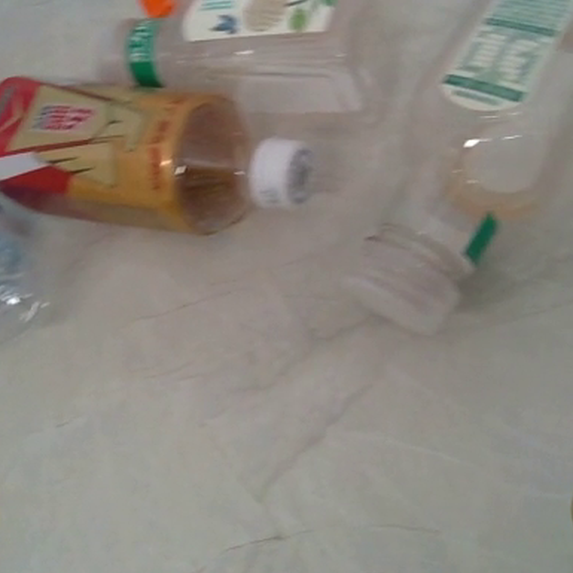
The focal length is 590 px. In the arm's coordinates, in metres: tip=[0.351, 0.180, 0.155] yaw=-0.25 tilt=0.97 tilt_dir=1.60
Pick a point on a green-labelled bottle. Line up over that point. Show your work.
Green-labelled bottle: at (517, 104)
Where the gripper would land: (425, 526)
Offset right in the image ≈ 0.055 m
Offset up in the image ≈ 0.128 m
Image right, in the arm's axes = (cos(yaw), sin(yaw)) = (cos(-0.25), sin(-0.25)) = (0.969, -0.247)
Image up, in the arm's axes = (-sin(yaw), cos(yaw)) = (0.247, 0.969)
Move = offset right * image right + offset up * image up = 0.055 * (0.969, -0.247) + 0.128 * (0.247, 0.969) = (0.085, 0.110) m
Target = tip + move = (0.351, 0.180) + (0.085, 0.110) = (0.436, 0.290) m
Length of the move = sqrt(0.085^2 + 0.110^2) = 0.139 m
Already lined up (within 0.02 m)? 0.139 >= 0.02, so no
